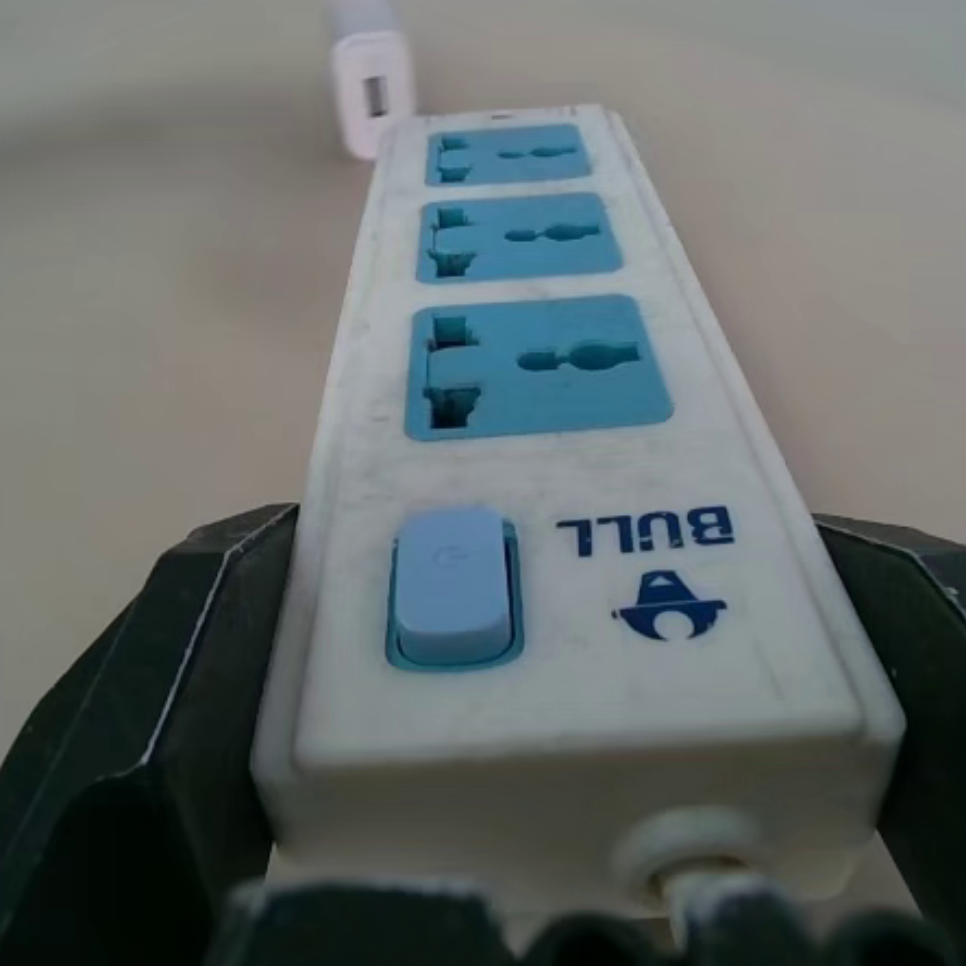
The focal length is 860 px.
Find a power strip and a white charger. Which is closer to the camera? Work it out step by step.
Power strip: pixel (575, 673), depth ≈ 7.4 cm
White charger: pixel (373, 75), depth ≈ 22.3 cm
Depths: 7.4 < 22.3
Closer: power strip
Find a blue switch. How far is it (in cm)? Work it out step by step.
Pixel: (455, 599)
Edge pixels: (392, 587), (514, 587)
Apparent size = 514 - 392 = 122 px
Actual size ≈ 1.1 cm
Depth = focal length * actual size / apparent size = 860 * 1.1 / 122 = 7.8 cm
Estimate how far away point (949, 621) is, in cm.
6.7
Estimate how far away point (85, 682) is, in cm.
6.3
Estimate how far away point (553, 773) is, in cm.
6.9
